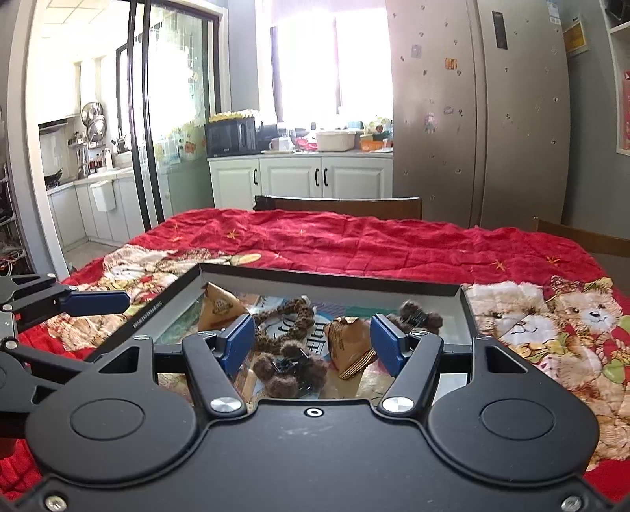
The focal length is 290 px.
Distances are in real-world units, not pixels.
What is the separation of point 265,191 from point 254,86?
0.95m

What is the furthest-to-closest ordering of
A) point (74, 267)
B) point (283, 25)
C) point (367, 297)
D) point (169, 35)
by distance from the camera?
1. point (74, 267)
2. point (283, 25)
3. point (169, 35)
4. point (367, 297)

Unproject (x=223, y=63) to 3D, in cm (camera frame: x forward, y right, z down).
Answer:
(207.1, -76.4, -157.4)

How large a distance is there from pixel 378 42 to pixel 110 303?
7.521ft

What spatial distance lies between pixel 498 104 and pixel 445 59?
1.029ft

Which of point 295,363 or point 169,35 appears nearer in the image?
point 295,363

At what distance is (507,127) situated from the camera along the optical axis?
1037mm

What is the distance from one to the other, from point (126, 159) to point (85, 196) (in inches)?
26.50

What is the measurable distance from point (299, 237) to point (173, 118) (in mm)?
1939

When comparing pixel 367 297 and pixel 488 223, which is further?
pixel 488 223

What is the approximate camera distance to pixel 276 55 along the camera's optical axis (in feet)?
6.76

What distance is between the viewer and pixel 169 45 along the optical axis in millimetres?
1639

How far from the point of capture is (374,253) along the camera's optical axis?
453mm

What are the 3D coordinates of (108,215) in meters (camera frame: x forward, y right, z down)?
(2.541, -2.161, -0.343)

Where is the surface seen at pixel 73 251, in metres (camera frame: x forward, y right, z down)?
(2.657, -2.865, 0.040)

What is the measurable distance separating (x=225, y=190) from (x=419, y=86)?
5.108ft

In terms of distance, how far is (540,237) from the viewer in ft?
1.50

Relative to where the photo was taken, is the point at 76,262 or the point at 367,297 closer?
the point at 367,297

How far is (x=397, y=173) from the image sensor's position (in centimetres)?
132.3

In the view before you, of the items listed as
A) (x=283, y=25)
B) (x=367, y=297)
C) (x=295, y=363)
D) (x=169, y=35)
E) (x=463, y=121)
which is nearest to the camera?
(x=295, y=363)

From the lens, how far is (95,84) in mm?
2640

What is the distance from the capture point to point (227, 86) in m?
2.17

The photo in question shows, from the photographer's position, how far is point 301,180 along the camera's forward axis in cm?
189.0
